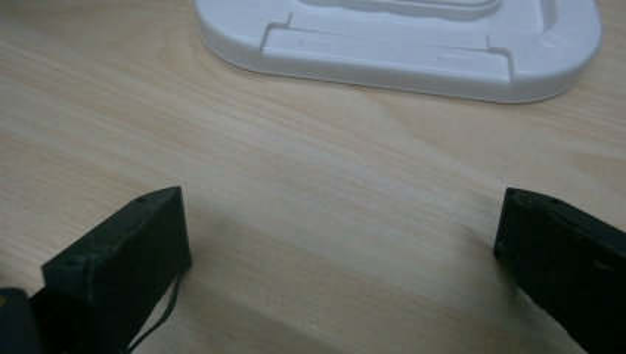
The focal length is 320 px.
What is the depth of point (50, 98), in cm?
12.5
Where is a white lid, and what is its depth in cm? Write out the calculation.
Position in the image: (399, 40)
Endpoints: (211, 51), (595, 51)
Size in pixels = 595 - 211 = 384 px
True size ~ 14.7 cm
Depth = focal length * true size / size in pixels = 320 * 14.7 / 384 = 12.2 cm
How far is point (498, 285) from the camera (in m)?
0.093
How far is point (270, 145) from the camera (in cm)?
11.5
